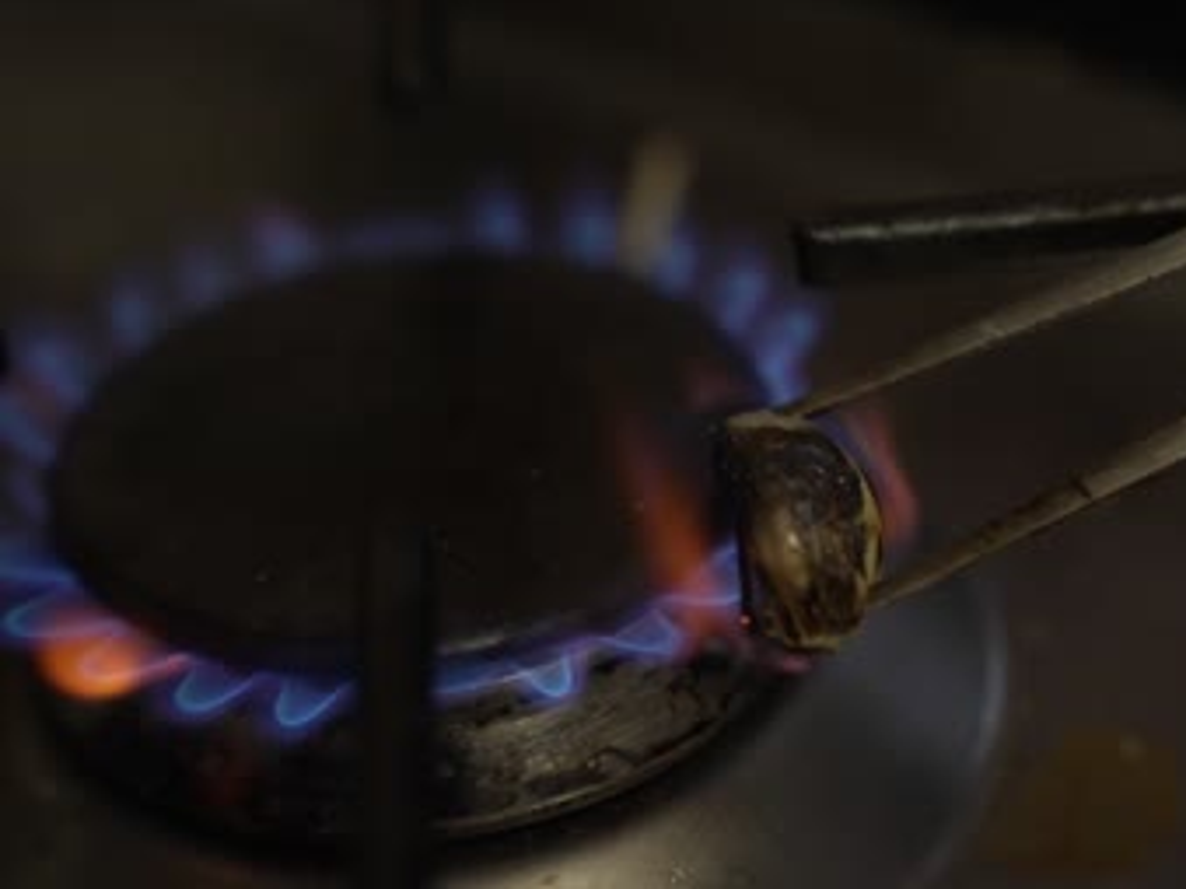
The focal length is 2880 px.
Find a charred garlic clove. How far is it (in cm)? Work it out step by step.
Pixel: (802, 530)
Edge pixels: (774, 414), (827, 649)
Span in the image = sqrt((827 - 774)^2 + (649 - 414)^2) = 241 px
Physical span: about 2.2 cm
Distance from the camera = focal length * physical span / span in the image = 2880 * 2.2 / 241 = 26.3 cm
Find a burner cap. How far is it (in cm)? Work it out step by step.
Pixel: (393, 446)
Edge pixels: (57, 523), (750, 383)
Span in the image = sqrt((750 - 57)^2 + (523 - 383)^2) = 707 px
Physical span: about 8.2 cm
Distance from the camera = focal length * physical span / span in the image = 2880 * 8.2 / 707 = 33.4 cm
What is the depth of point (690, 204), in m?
0.420
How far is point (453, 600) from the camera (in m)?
0.309
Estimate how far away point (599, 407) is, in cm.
33.8
